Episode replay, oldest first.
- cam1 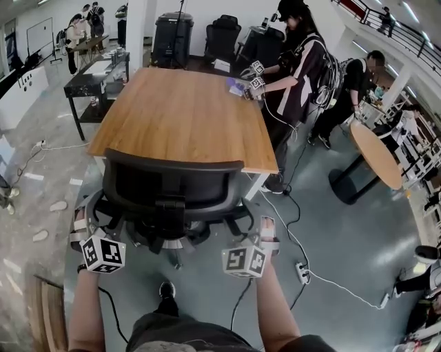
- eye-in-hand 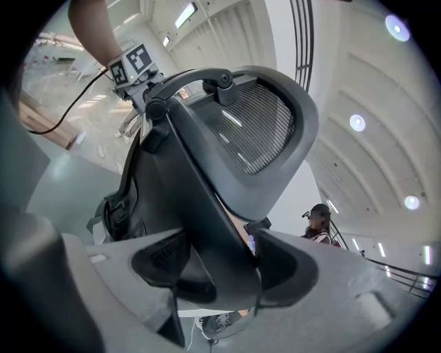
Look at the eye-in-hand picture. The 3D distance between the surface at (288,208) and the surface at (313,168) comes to 4.32 m.
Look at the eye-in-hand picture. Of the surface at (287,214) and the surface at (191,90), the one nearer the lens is the surface at (287,214).
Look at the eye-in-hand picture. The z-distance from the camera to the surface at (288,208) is 2.87 m.
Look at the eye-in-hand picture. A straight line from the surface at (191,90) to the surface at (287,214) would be 7.20 m long.
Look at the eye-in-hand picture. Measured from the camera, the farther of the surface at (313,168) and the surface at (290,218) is the surface at (313,168).
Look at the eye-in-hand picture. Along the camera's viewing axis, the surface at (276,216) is 2.88 m out.
